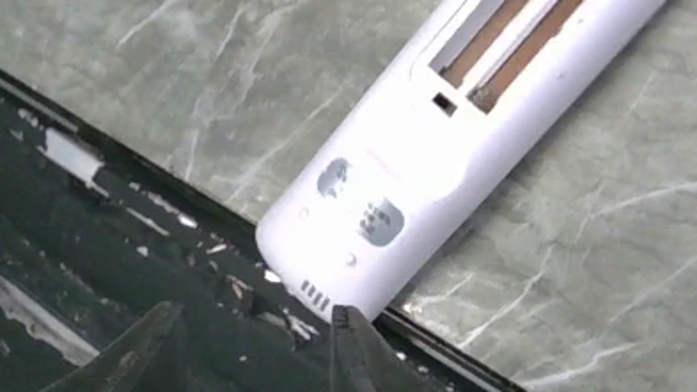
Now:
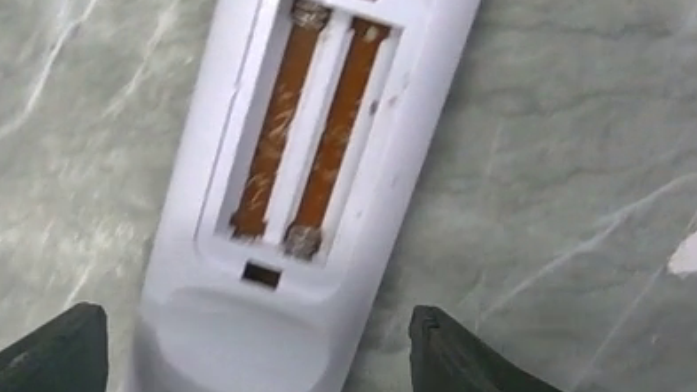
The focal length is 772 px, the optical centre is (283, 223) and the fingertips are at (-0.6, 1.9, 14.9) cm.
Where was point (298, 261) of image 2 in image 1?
[473, 107]
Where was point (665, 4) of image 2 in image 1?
out of view
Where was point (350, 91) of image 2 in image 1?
[559, 15]
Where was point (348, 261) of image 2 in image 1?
[505, 119]
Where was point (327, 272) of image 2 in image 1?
[487, 118]
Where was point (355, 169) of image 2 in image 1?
[534, 58]
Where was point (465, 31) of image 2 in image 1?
out of view
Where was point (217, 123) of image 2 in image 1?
out of view
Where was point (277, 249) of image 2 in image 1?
[463, 96]
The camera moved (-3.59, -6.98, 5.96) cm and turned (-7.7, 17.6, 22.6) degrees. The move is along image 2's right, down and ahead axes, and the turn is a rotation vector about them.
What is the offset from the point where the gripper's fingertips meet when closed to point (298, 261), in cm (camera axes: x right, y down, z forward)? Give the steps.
Same point in image 1: (473, 107)
Lens distortion: small
Corrected for the turn = (473, 107) rotated by (7.7, -17.6, -22.6) degrees = (160, -16)
Disparity in y = -16 − 261 = -277 px
Pixels from centre = -16 − 223 = -239 px
Depth = (focal length × move down − pixels from centre × move ahead) / disparity = (772 × (-6.98) − (-239) × 5.96) / (-277) = (-5388.56 − (-1424.44)) / (-277) = -3964.12 / (-277) = 14.3 cm
Right of the camera = (x − centre x) × depth / focal length = (298 − 283) × 14.3 / 772 = 0.3 cm
Down from the camera = (y − centre y) × depth / focal length = (261 − 223) × 14.3 / 772 = 0.7 cm
From the fingertips = (right, down, depth) − fingertips = (0.3, 0.7, 14.3) − (-0.6, 1.9, 14.9) = (0.9, -1.2, -0.6) cm
If I closed now, would that point be between the fingertips? maybe
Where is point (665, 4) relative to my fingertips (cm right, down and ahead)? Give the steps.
Same point in image 1: out of view, so can't triangulate
Depth ≈ 14.4 cm
Right of the camera = (x − centre x) × depth / focal length = (665 − 283) × 14.4 / 772 = 7.1 cm
Down from the camera = (y − centre y) × depth / focal length = (4 − 223) × 14.4 / 772 = -4.1 cm
From the fingertips = (right, down, depth) − fingertips = (7.1, -4.1, 14.4) − (-0.6, 1.9, 14.9) = (7.7, -6.0, -0.5) cm
If I closed now, would that point be between the fingertips? no
